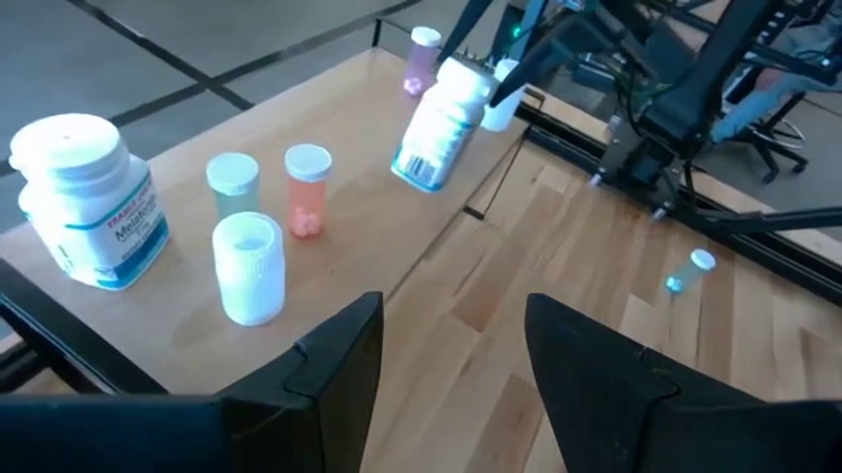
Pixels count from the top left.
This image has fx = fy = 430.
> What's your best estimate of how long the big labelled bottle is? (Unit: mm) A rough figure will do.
89
